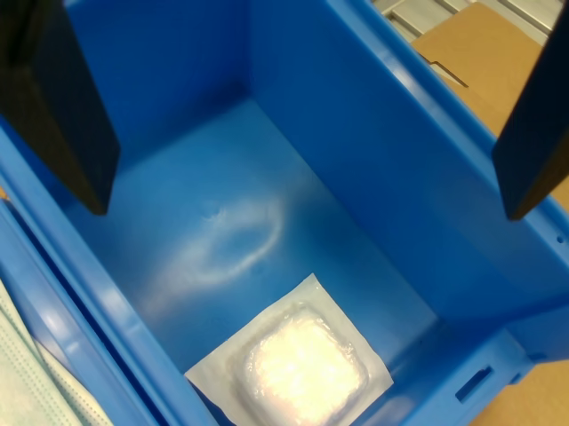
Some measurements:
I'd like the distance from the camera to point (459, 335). Approx. 11.2 in.
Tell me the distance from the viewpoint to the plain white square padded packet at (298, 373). Approx. 10.1 in.
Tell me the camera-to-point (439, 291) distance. Approx. 11.2 in.
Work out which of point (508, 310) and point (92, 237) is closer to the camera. Point (508, 310).
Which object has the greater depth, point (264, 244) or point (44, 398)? Point (264, 244).
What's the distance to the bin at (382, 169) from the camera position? Approx. 10.3 in.
